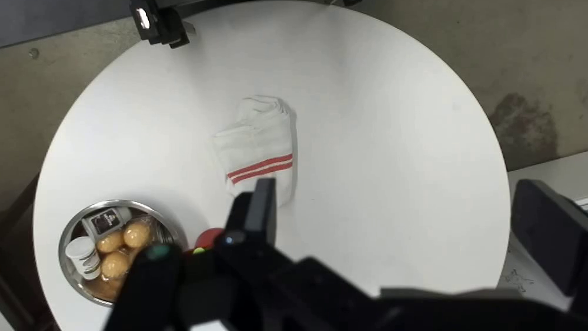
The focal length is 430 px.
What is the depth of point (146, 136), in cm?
75.2
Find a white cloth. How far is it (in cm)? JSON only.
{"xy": [251, 143], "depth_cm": 74.9}
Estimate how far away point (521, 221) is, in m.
0.156
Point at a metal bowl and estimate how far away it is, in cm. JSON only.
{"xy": [170, 233], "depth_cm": 75.2}
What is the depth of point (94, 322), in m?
0.831
